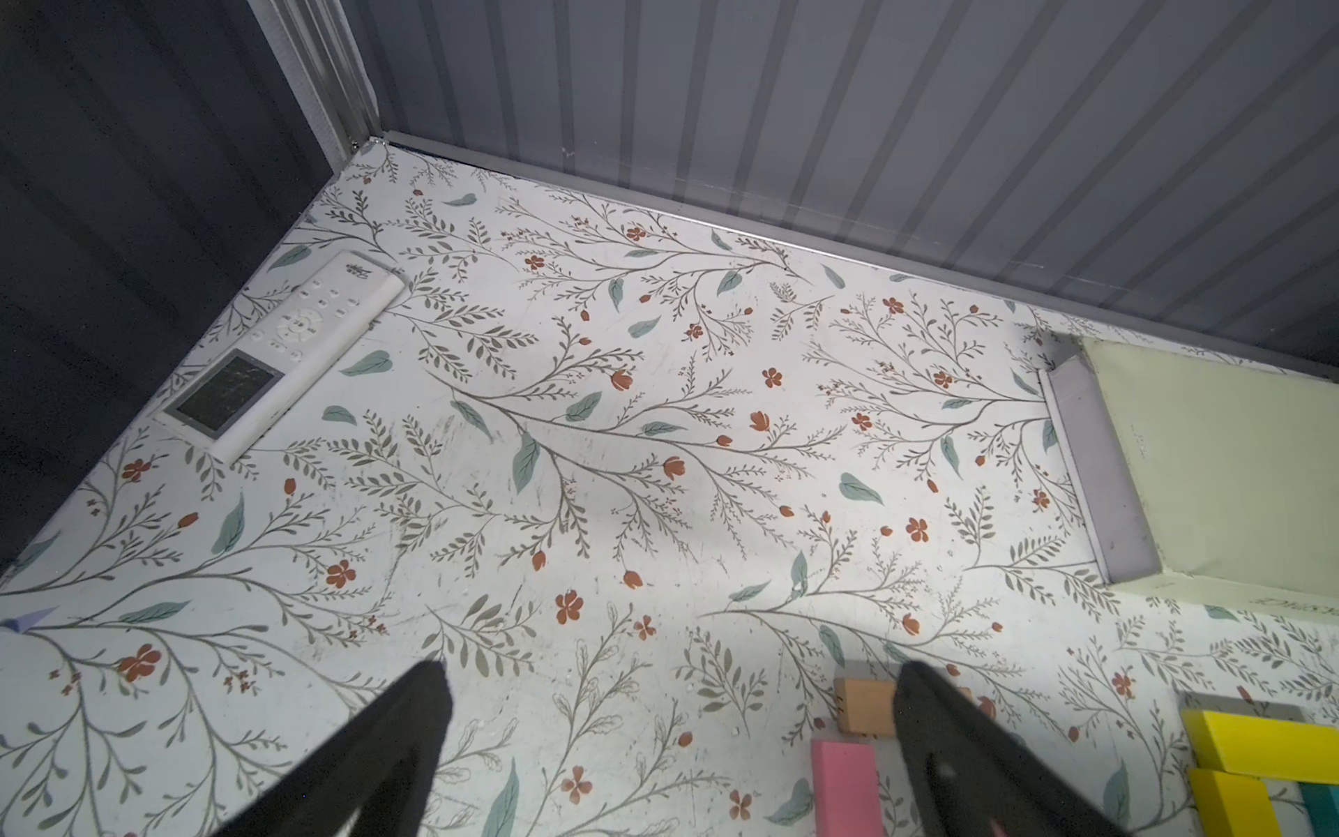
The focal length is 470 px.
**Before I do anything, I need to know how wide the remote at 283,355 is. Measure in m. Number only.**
0.055

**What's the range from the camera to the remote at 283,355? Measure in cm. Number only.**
30.2

